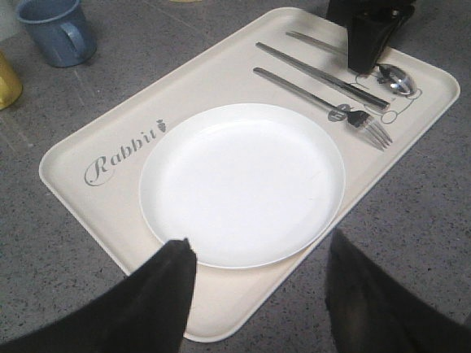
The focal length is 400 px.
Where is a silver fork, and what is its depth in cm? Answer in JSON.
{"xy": [359, 118], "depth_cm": 39.8}
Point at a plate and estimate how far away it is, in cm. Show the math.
Position in the image: (245, 180)
Endpoints: (140, 185), (344, 185)
Apparent size = 344 − 140 = 204 px
Actual size ≈ 18.2 cm
Distance from the camera = focal length × actual size / apparent size = 400 × 18.2 / 204 = 35.7 cm
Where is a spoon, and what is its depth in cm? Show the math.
Position in the image: (394, 77)
Endpoints: (378, 64), (413, 93)
Apparent size = √((413 − 378)² + (93 − 64)²) = 45 px
Actual size ≈ 5.2 cm
Distance from the camera = focal length × actual size / apparent size = 400 × 5.2 / 45 = 46.2 cm
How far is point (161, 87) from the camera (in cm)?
46.0
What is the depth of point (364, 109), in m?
0.428
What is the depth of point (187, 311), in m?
0.116
